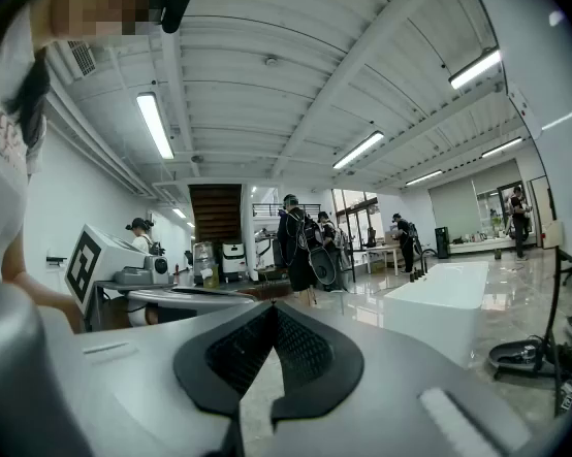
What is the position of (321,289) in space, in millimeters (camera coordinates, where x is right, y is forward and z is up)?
(824, 3400, -1396)

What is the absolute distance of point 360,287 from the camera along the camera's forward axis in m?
3.12

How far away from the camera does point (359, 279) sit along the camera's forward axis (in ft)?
12.39

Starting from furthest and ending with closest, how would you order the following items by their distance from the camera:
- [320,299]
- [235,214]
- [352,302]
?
[235,214] > [320,299] > [352,302]

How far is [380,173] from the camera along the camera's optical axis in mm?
4086

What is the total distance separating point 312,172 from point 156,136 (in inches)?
130.63

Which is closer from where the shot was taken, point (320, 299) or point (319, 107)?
point (319, 107)

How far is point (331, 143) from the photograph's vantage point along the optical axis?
8.681 feet

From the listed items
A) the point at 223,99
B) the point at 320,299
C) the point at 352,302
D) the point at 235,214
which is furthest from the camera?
the point at 235,214

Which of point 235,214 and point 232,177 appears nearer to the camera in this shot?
point 232,177

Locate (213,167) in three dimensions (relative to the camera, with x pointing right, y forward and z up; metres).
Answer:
(-1.507, 2.942, 1.279)

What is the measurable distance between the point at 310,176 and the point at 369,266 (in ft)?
10.04

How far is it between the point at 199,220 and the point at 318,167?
3.54 m

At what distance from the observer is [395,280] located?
122.62 inches

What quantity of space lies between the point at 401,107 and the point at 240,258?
4.38 meters

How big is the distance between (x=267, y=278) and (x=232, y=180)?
235.7 centimetres

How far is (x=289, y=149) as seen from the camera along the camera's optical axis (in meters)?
2.52

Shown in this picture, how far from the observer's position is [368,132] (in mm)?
2309

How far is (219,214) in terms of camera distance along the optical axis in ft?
13.82

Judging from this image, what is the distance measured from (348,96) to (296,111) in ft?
2.33

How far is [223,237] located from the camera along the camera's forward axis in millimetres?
4415

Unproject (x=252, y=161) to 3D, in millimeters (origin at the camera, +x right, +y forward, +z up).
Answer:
(-673, 2983, 1368)
